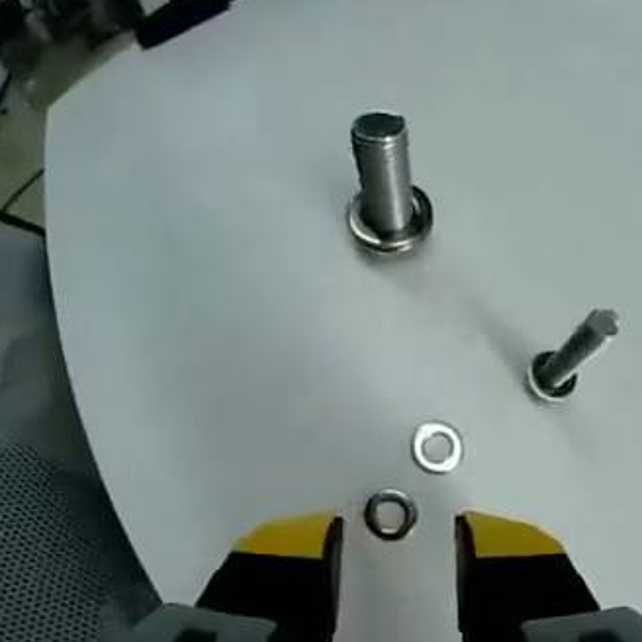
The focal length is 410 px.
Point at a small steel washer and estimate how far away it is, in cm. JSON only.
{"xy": [435, 431], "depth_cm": 15.2}
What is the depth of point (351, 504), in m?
0.145
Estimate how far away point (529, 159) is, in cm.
19.8
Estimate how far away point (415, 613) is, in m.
0.127
